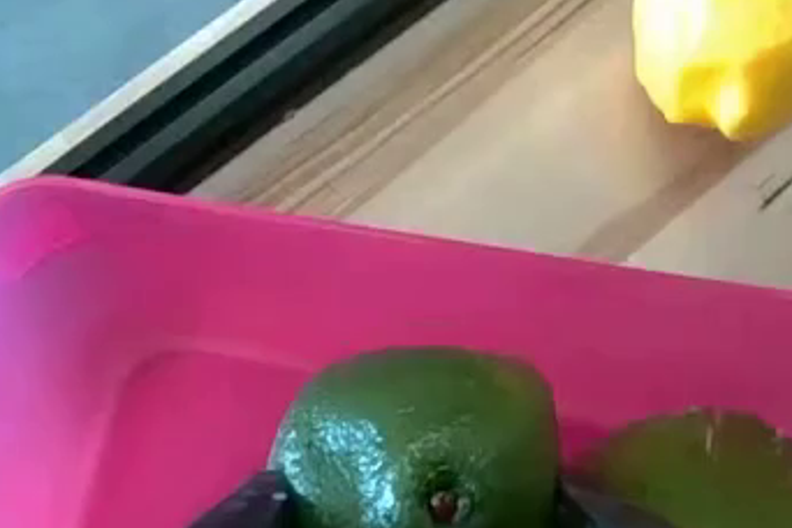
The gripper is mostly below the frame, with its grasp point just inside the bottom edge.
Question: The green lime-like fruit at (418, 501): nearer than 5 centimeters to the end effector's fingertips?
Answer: yes

